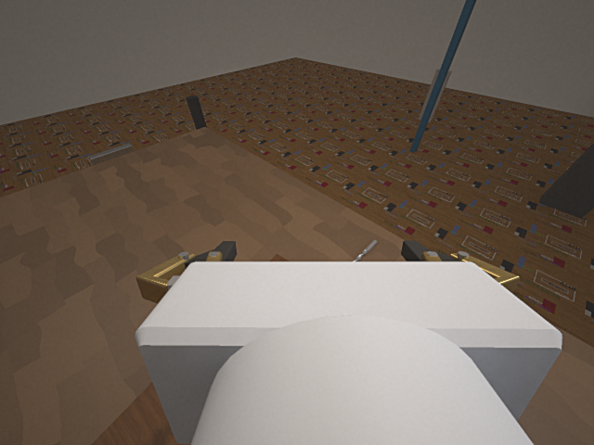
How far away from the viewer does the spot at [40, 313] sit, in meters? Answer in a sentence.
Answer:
The camera is separated from the spot at [40, 313] by 0.42 m.
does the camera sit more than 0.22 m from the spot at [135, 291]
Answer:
Yep.
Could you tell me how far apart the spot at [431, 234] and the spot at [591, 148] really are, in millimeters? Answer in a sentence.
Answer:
In the real scene, the spot at [431, 234] and the spot at [591, 148] are separated by 1074 mm, point to point.
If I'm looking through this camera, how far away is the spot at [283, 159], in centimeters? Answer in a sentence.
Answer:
The estimated depth of the spot at [283, 159] from the camera is 218 cm.
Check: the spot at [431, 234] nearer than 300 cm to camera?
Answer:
Yep.
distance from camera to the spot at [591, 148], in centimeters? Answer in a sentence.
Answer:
The spot at [591, 148] lies at roughly 141 cm from the camera.
